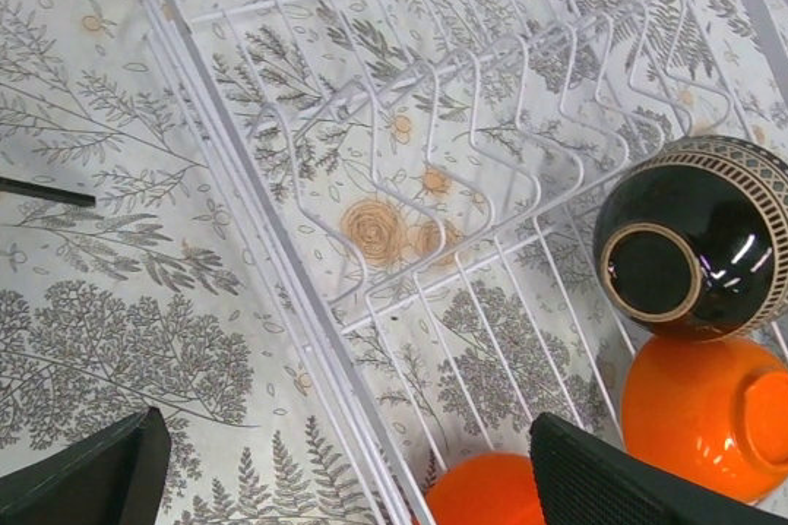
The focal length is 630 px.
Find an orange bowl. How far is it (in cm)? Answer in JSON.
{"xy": [718, 420], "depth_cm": 33.7}
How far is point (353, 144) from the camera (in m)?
0.359
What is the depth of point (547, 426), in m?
0.136
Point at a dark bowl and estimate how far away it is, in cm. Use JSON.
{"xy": [705, 239], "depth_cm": 30.0}
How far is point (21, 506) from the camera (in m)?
0.087
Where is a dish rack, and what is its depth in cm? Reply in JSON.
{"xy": [426, 117], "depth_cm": 38.0}
